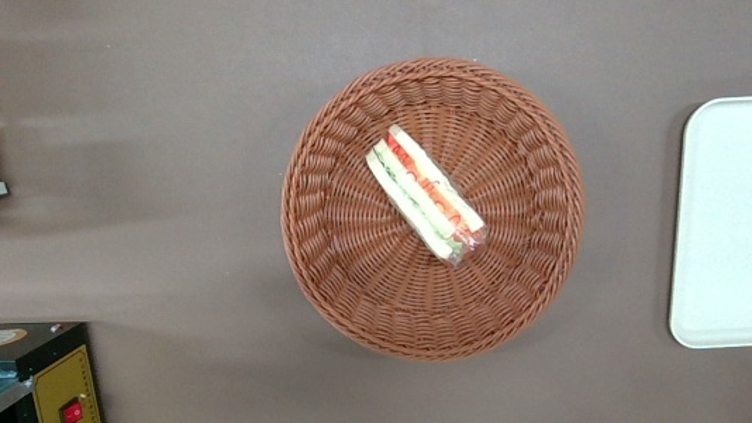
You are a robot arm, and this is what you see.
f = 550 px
If the sandwich and the basket at (327,248) were each laid flat in a case, which would need the shorter case, the sandwich or the basket at (327,248)?
the sandwich

If you rescaled a life-size picture of the basket at (327,248) to the real size of the sandwich, would it get bigger?
no

